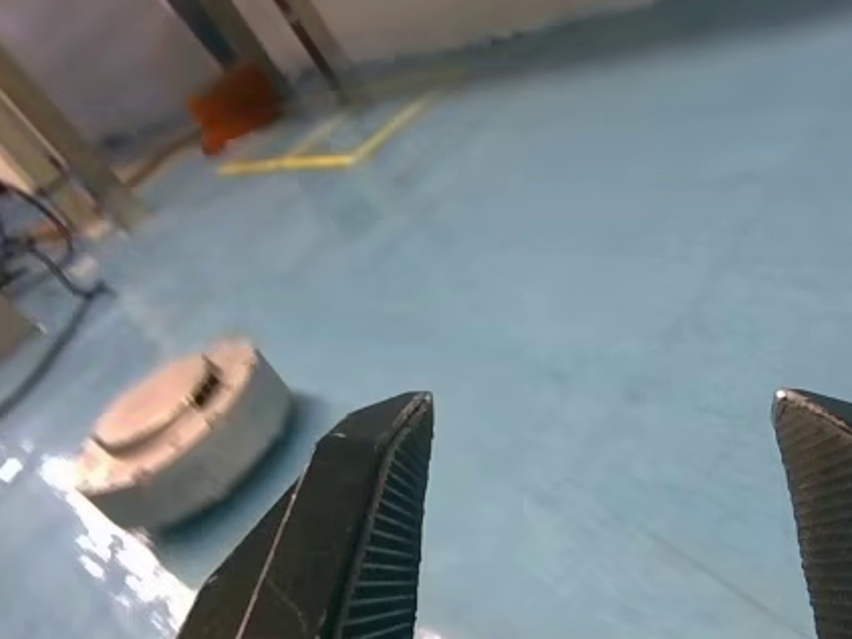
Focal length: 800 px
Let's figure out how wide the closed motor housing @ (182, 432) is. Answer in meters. approximately 0.088 m
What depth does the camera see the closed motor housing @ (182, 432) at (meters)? approximately 0.318 m
